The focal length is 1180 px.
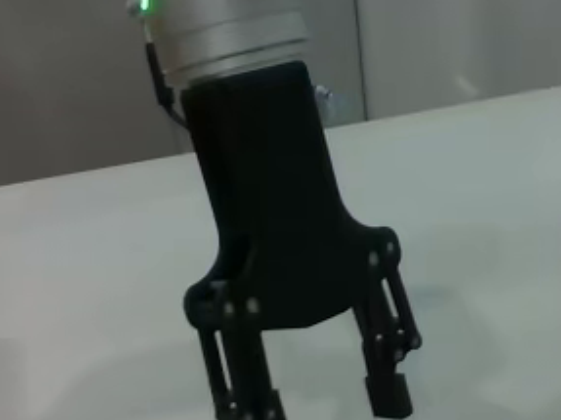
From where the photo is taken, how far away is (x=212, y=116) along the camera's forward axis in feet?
1.287

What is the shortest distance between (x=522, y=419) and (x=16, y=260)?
0.330m

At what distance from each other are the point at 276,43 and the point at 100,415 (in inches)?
9.90

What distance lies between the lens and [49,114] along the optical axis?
186.1cm

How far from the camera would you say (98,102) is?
1836mm

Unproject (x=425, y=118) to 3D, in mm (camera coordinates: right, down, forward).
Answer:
(104, -67, 859)

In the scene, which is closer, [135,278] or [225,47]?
[225,47]

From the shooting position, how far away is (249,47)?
39.1cm

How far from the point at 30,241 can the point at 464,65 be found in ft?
2.103

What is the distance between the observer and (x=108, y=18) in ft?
5.803

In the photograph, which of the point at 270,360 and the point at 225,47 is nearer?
the point at 225,47

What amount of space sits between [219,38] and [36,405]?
26.6cm

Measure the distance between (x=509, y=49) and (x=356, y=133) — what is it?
342 mm

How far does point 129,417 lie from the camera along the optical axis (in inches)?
22.47

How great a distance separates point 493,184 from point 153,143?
3.766 feet

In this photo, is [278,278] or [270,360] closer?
[278,278]

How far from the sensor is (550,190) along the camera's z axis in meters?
0.731

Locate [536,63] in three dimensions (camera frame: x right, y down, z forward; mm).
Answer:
(236, -136, 1090)

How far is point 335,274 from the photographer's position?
41.6cm

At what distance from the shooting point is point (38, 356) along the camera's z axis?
626 mm

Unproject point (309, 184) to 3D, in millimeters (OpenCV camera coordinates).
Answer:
(10, -9, 405)
